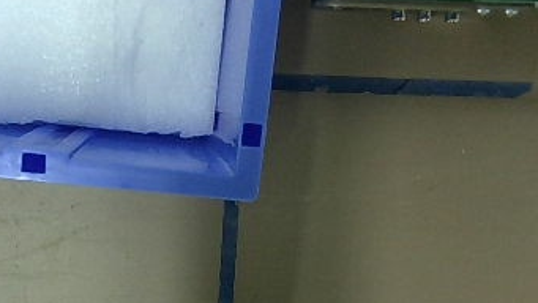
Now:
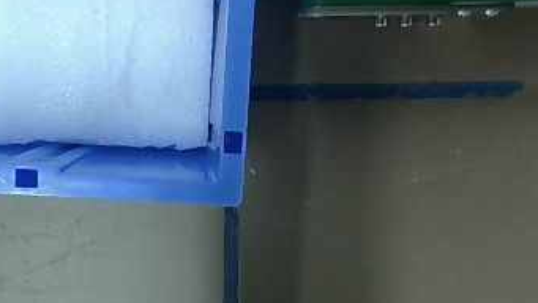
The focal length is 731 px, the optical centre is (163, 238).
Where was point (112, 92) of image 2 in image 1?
[117, 74]
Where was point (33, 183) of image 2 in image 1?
[41, 169]
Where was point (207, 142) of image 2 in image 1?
[213, 131]
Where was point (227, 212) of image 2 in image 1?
[229, 203]
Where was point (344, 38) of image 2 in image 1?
[356, 30]
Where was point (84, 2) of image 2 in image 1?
out of view
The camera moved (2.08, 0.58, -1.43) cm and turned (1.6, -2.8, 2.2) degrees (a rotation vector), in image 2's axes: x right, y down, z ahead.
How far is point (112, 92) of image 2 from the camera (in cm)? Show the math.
In image 1: (117, 74)
Lens distortion: small
With the camera's turn undone = (117, 74) rotated by (-1.6, 2.8, -2.2) degrees = (147, 97)
Shift in x = 147 - 112 = 35 px
Pixels from centre = 147 - 163 = -16 px
Depth = (focal length · move right - pixels from centre · move ahead) / shift = (731 · 2.08 - (-16) · (-1.43)) / 35 = (1520.48 - 22.88) / 35 = 1497.6 / 35 = 42.8 cm
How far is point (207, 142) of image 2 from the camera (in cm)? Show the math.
In image 1: (213, 131)
Lens distortion: small
With the camera's turn undone = (213, 131) rotated by (-1.6, 2.8, -2.2) degrees = (245, 149)
Shift in x = 245 - 207 = 38 px
Pixels from centre = 245 - 163 = 82 px
Depth = (focal length · move right - pixels from centre · move ahead) / shift = (731 · 2.08 - 82 · (-1.43)) / 38 = (1520.48 - (-117.26)) / 38 = 1637.74 / 38 = 43.1 cm
